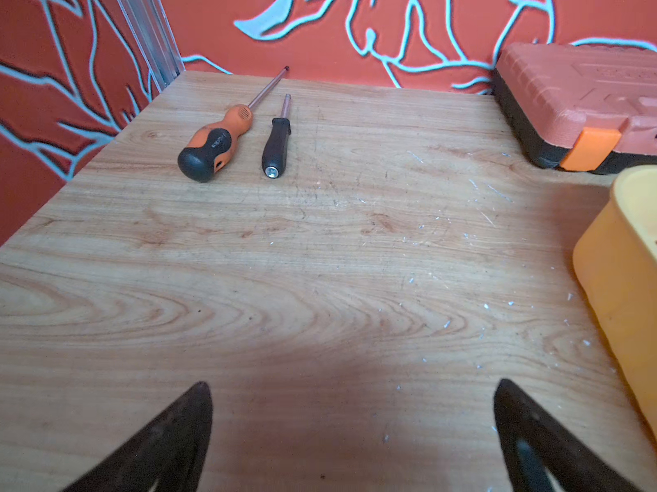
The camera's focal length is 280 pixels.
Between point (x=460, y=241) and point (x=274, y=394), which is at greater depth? point (x=460, y=241)
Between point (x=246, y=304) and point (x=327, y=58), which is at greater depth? point (x=327, y=58)
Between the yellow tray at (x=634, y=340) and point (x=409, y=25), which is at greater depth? point (x=409, y=25)
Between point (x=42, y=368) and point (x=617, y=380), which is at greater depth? point (x=42, y=368)
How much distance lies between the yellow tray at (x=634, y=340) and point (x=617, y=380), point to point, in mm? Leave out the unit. 27
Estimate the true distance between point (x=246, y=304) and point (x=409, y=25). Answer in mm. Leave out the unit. 387
